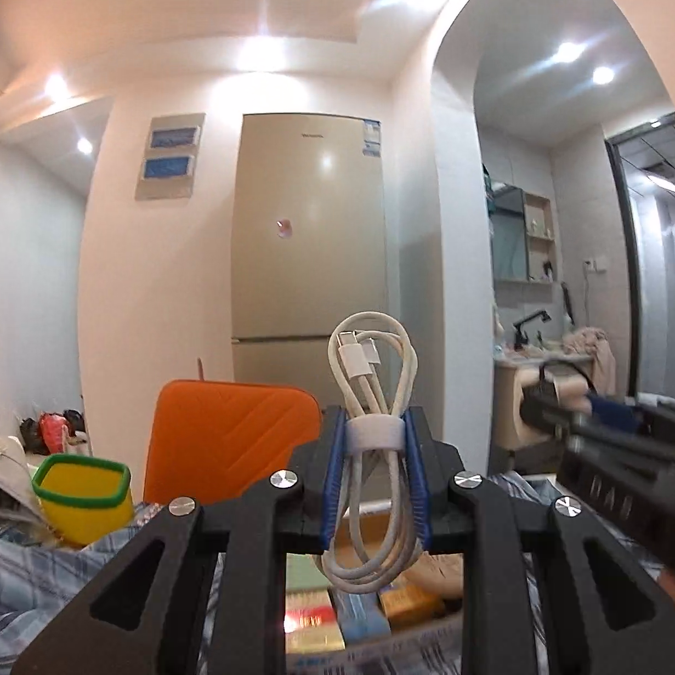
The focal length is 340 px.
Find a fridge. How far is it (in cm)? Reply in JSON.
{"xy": [308, 233], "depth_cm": 105.2}
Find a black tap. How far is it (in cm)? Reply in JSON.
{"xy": [522, 339], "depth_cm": 181.2}
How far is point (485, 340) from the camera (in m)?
1.329
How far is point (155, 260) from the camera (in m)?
1.338
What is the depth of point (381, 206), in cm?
112.5
